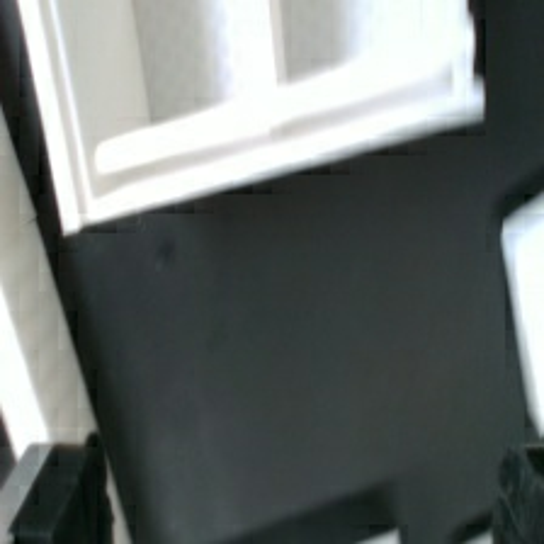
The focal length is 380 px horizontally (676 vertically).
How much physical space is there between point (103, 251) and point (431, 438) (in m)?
0.177

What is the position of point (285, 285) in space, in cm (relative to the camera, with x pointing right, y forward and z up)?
(0.5, 19.0, -0.5)

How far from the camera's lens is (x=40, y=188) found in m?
0.194

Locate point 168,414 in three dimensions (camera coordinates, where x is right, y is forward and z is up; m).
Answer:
(-0.059, 0.211, -0.045)

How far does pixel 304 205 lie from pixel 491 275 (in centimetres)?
8.8

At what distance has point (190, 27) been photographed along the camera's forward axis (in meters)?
0.174

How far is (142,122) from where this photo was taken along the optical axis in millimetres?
176

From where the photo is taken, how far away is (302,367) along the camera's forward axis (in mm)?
198

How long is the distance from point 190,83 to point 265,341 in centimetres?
8.0

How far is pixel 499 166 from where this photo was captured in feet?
0.555

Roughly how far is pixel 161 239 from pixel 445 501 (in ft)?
0.547

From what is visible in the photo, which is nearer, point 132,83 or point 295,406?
point 132,83

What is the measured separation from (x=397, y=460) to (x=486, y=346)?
5.5cm

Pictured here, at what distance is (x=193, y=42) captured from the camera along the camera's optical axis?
17.5 centimetres

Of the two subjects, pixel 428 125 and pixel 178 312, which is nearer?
pixel 428 125

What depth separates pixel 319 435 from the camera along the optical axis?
0.670 feet

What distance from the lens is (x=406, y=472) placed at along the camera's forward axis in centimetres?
20.3

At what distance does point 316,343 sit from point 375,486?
0.056 meters

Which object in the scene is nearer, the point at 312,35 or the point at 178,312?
the point at 312,35

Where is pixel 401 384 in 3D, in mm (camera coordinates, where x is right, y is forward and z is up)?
(64, 194, -33)

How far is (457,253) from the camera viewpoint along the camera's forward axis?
7.03 inches
